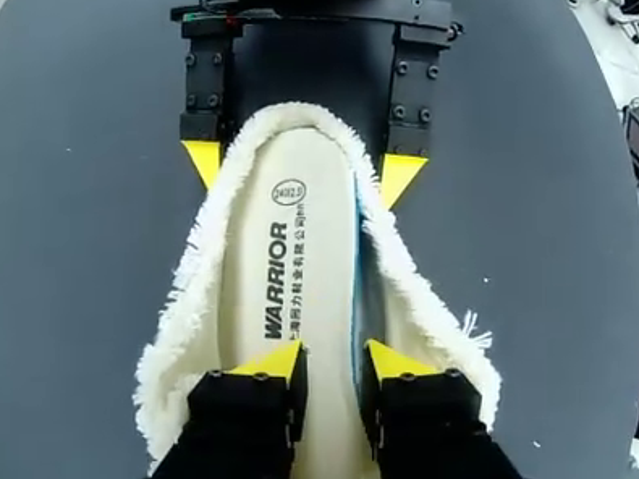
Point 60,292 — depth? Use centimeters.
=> 17
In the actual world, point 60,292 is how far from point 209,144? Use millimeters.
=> 142
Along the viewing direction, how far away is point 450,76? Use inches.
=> 8
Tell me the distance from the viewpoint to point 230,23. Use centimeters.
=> 13
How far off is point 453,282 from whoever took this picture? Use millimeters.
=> 173
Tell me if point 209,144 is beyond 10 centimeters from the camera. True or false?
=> True.
